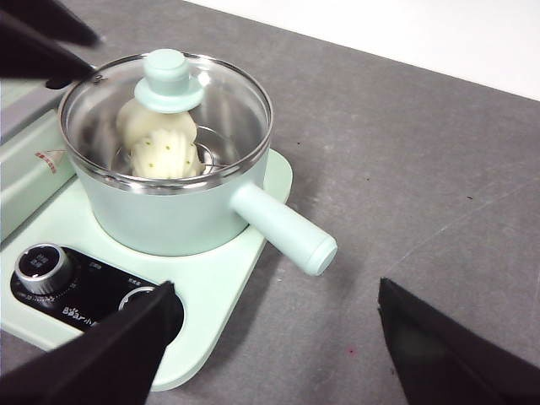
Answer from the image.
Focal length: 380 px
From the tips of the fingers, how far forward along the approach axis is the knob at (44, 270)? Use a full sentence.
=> Moving straight along its axis, the tool tip reaches the level of the knob at (44, 270) after 5.1 inches.
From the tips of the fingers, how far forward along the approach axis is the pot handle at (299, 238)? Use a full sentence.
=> Moving straight along its axis, the tool tip reaches the level of the pot handle at (299, 238) after 5.0 inches.
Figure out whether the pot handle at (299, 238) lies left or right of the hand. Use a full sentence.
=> Horizontally, the pot handle at (299, 238) is offset from the gripper to the right.
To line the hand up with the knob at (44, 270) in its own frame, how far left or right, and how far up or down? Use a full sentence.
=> The in-plane displacement from the gripper axis to the knob at (44, 270) amounts to 6.5 inches left and 2.8 inches down.
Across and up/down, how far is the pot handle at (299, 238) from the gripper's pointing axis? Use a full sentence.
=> Aligning the claw with the pot handle at (299, 238) in the end effector's frame takes 0.6 inches right and 1.8 inches down.
